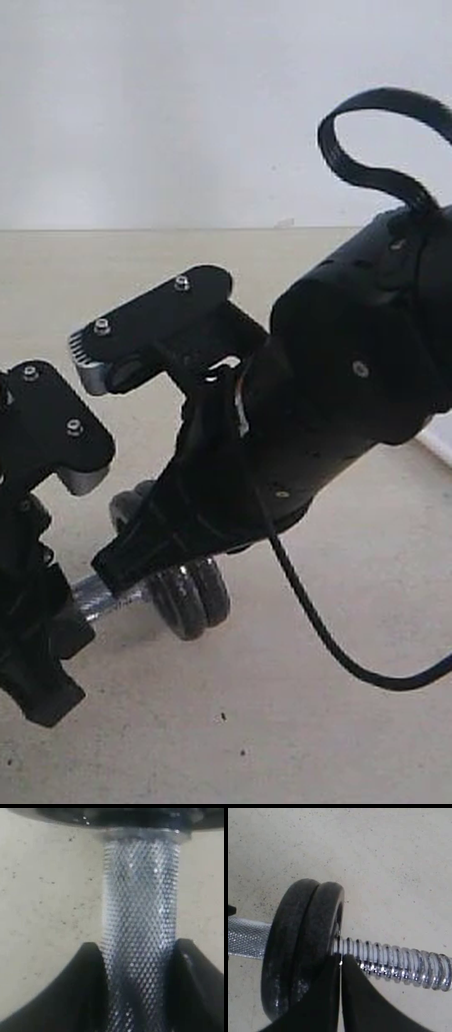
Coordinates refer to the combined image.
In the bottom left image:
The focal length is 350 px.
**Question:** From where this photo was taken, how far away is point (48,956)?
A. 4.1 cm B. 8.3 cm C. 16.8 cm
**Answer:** C

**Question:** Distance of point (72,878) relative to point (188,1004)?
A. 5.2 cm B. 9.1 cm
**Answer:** B

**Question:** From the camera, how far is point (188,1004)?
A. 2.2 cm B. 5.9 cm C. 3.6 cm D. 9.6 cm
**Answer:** D

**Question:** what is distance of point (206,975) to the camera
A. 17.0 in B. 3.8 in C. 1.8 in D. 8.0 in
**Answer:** B

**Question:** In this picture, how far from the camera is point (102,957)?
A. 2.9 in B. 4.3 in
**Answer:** B

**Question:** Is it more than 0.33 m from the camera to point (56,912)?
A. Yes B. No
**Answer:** B

